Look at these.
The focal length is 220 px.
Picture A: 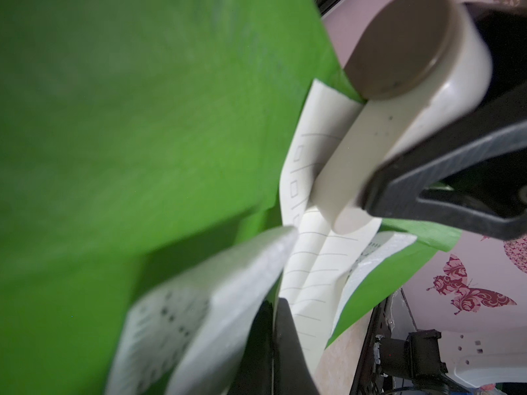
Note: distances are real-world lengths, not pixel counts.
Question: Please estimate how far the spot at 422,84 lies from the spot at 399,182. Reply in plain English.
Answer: That's roughly 2.8 cm.

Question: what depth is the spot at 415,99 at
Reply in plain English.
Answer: 6.6 cm.

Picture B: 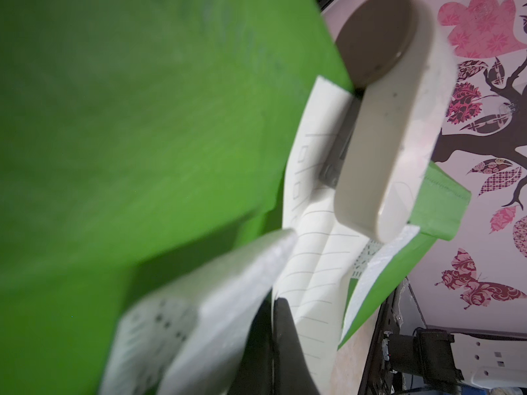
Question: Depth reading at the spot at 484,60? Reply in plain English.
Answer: Roughly 49.1 cm from the viewpoint.

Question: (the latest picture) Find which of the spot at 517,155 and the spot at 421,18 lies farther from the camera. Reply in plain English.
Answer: The spot at 517,155 is further away.

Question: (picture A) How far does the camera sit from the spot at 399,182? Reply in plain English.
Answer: The camera is 7.1 cm from the spot at 399,182.

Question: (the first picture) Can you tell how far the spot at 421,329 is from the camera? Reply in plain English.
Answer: Around 78.8 cm.

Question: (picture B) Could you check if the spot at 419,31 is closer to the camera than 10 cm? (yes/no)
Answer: Yes.

